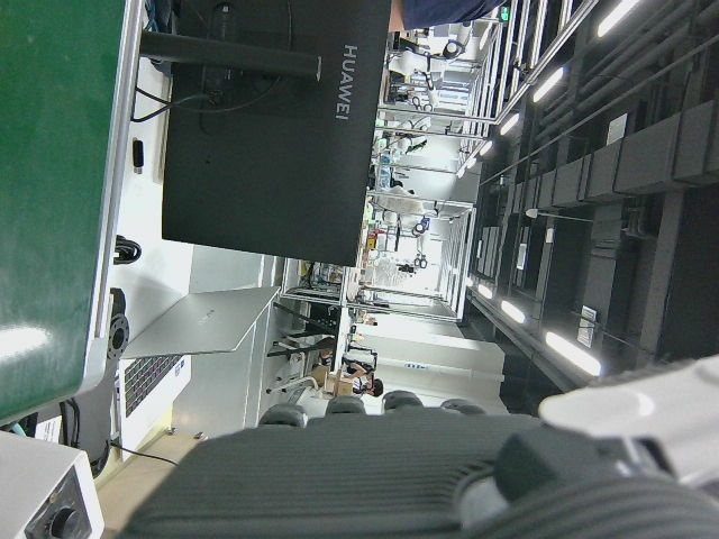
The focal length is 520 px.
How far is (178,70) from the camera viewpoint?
0.80 meters

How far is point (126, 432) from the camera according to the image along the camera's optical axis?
908 millimetres

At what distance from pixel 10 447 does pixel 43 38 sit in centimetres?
33.3

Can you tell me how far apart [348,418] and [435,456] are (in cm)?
2.5

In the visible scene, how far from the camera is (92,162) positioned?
33.1cm

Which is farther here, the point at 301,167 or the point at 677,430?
the point at 301,167

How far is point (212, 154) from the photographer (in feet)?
2.65

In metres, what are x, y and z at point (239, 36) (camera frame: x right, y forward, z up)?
(-0.181, 0.779, 0.355)

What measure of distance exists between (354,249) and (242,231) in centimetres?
18.0

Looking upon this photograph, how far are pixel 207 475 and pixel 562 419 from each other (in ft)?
0.21

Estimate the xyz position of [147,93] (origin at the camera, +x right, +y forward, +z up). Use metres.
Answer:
(-0.312, 0.761, 0.263)

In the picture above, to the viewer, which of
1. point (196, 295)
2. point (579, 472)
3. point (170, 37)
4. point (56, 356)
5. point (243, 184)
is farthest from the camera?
point (196, 295)

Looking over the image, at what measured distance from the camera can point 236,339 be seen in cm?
83.7

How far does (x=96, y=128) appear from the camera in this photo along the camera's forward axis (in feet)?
1.08

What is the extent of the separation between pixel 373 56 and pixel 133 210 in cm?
43.1

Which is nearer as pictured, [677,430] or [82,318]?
[677,430]

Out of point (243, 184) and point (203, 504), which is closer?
point (203, 504)

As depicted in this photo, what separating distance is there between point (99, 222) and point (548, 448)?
33.8cm

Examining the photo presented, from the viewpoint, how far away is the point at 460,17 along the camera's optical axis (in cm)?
109.2

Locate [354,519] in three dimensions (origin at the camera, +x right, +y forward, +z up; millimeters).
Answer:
(-1, 80, -38)

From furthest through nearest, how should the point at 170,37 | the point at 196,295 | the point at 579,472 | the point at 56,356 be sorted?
the point at 196,295, the point at 170,37, the point at 56,356, the point at 579,472

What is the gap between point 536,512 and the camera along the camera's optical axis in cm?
7.0

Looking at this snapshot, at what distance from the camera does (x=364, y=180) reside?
0.79m
